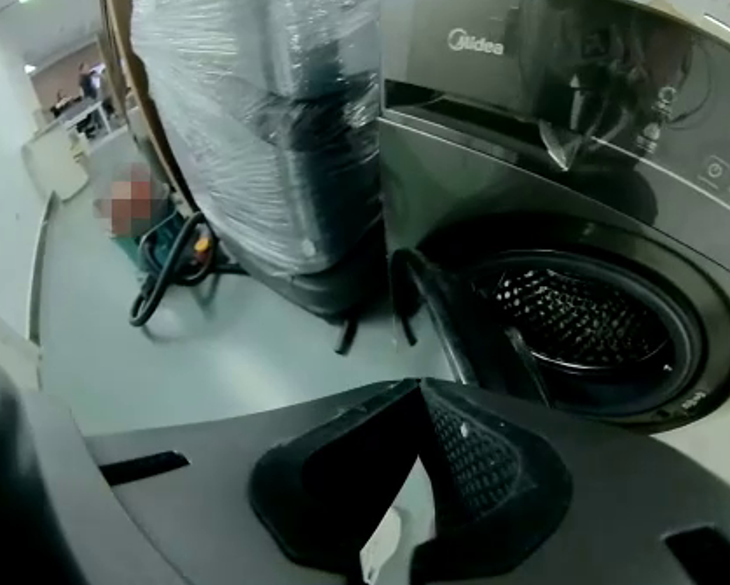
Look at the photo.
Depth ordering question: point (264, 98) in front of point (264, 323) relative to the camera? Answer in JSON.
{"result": true}
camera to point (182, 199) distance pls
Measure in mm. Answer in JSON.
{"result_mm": 1174}
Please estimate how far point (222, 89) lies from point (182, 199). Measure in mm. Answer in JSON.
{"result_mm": 1018}
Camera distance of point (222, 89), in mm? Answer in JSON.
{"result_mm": 388}
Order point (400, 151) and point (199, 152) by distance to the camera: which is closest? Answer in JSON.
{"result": "point (400, 151)"}
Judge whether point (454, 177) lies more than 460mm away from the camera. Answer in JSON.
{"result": false}
